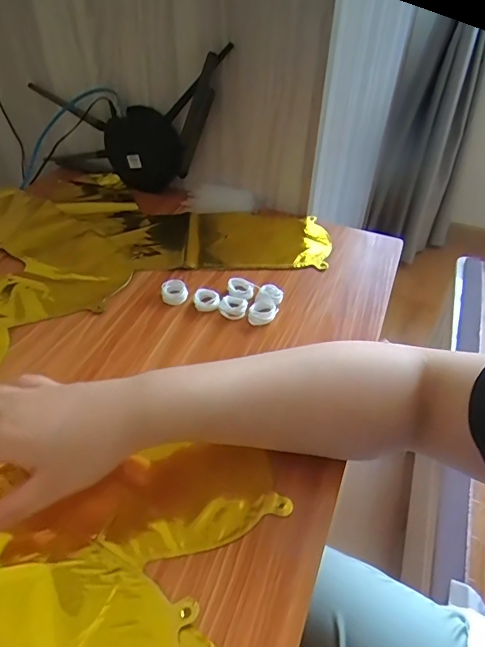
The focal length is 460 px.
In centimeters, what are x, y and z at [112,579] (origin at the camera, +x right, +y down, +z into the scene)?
(-8.6, 16.8, 30.0)

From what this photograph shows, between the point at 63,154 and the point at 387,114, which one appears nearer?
the point at 63,154

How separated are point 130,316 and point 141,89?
0.34 m

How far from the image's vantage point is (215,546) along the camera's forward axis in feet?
1.04

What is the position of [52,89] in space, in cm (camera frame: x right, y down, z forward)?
(-28.2, -34.7, 67.8)

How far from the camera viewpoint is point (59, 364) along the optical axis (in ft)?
1.42

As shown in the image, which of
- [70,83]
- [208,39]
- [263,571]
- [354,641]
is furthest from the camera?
[70,83]

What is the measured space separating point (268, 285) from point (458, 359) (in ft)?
0.72

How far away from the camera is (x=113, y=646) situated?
0.27 m

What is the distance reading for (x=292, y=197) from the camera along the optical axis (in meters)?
0.65

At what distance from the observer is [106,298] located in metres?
0.50

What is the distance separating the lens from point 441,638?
0.45 meters

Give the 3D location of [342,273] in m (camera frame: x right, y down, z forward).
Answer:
(0.121, -0.060, 0.549)

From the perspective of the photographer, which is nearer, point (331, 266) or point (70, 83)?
point (331, 266)

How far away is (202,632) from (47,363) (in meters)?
0.27

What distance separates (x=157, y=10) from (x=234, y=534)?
0.58 meters

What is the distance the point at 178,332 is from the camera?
472mm

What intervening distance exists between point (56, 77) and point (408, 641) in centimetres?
81.7

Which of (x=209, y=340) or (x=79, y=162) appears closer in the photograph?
(x=209, y=340)

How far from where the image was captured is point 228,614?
0.941 feet

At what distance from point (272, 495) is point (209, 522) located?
0.05 meters

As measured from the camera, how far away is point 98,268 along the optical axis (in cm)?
54.9

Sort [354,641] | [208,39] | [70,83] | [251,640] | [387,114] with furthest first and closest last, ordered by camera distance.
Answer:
[387,114], [70,83], [208,39], [354,641], [251,640]
